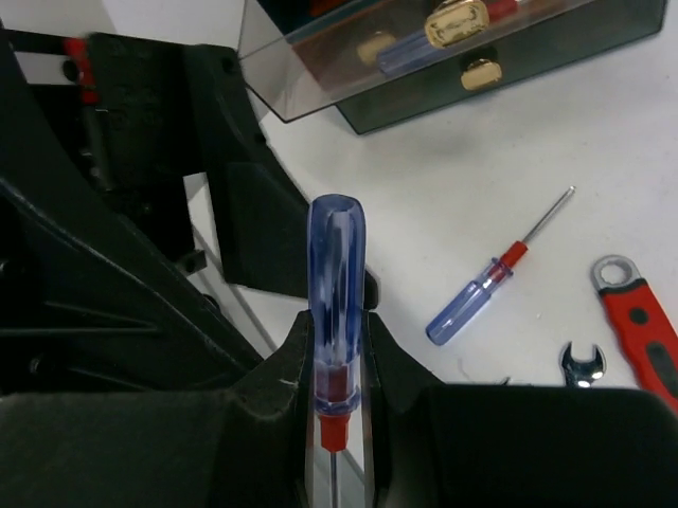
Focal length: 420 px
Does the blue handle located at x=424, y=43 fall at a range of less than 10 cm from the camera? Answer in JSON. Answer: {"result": false}
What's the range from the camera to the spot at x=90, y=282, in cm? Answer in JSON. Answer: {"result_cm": 10.7}
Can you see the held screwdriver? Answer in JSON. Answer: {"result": true}
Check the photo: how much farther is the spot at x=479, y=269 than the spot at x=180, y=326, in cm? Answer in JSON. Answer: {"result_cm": 29.5}
